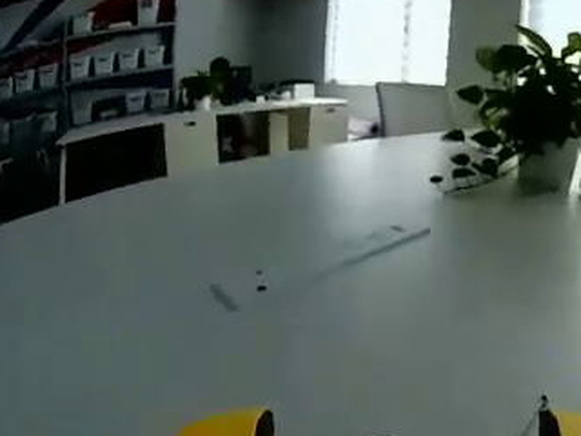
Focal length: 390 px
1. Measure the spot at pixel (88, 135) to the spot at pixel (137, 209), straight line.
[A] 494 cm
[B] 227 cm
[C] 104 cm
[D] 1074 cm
B
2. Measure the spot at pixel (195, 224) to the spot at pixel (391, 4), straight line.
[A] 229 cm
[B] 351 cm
B
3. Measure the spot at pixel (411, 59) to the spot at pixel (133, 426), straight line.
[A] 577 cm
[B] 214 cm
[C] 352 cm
C
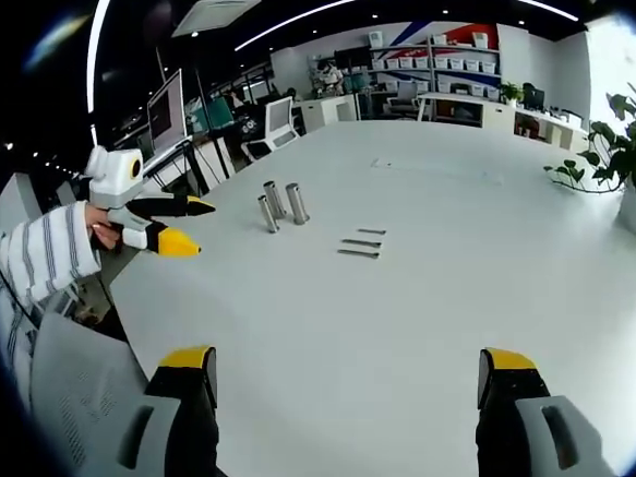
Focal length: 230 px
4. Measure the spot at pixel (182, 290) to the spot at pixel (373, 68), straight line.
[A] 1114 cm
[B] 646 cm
B
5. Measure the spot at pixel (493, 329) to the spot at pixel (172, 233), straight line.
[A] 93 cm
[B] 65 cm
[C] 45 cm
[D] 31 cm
D
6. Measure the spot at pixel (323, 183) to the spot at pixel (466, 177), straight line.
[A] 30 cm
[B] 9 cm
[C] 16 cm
A
